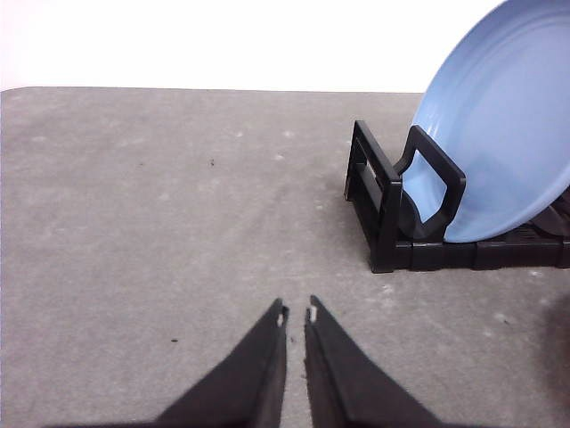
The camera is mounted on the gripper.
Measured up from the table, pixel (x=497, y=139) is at 3.4 in.
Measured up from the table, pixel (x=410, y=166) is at 1.5 in.
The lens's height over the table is 8.1 in.
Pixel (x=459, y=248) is 0.8 in above the table.
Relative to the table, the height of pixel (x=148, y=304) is 0.0 in.
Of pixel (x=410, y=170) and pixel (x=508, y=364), pixel (x=508, y=364) is lower.
